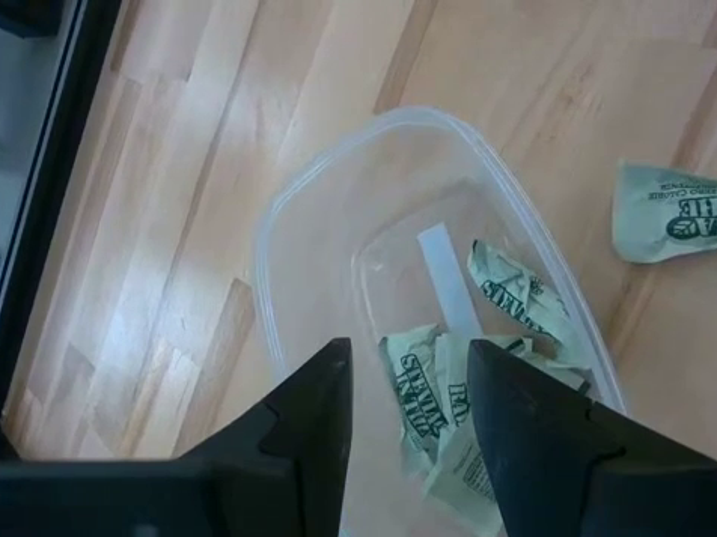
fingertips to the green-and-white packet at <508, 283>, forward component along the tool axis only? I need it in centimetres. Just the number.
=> 3.9
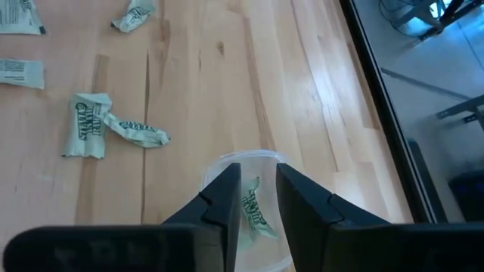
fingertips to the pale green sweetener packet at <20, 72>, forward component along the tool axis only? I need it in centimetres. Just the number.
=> 9.0
